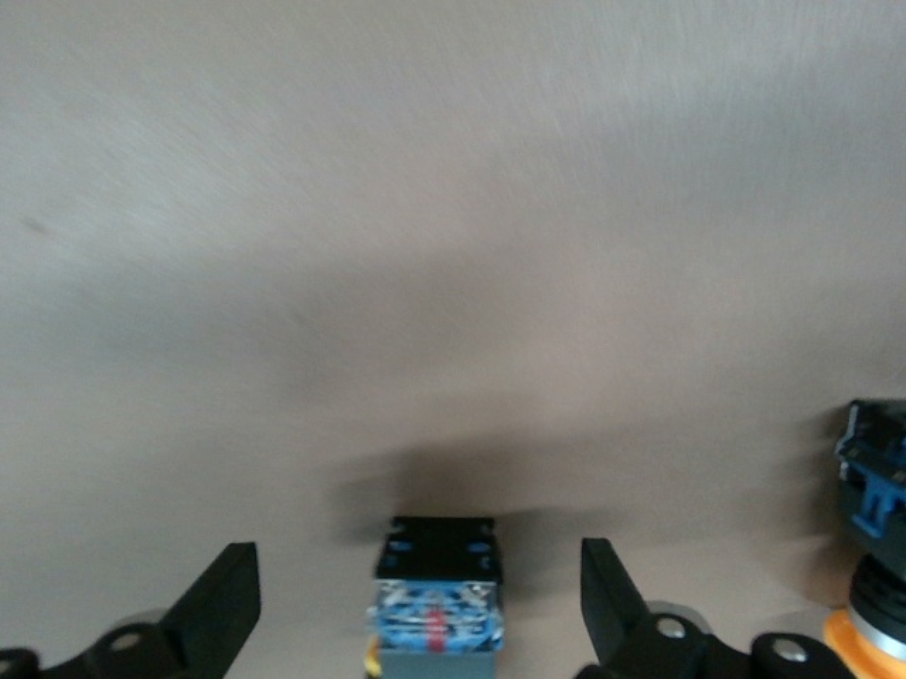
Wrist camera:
> Give me the fingertip distance to the yellow-capped button near column 876, row 566.
12.8cm
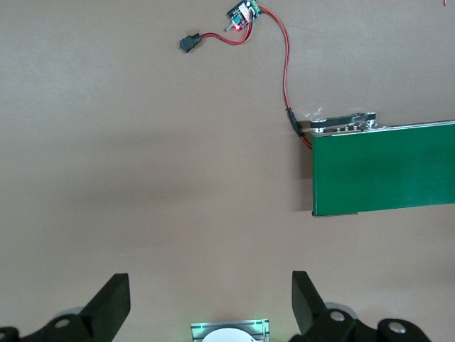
> Give me the fingertip distance to the conveyor belt near column 384, row 172.
43.5cm
